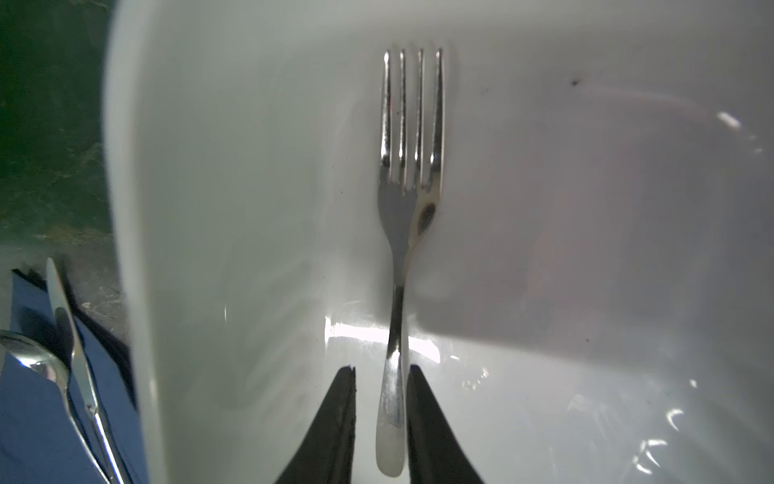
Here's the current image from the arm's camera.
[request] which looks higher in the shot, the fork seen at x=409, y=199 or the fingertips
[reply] the fork seen at x=409, y=199
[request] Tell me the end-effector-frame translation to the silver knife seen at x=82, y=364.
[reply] left by 18.5 cm, down by 5.8 cm, forward by 5.7 cm
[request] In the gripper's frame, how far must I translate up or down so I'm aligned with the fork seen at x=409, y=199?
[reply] up by 5.3 cm
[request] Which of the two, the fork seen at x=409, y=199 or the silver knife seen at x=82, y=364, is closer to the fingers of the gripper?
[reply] the fork
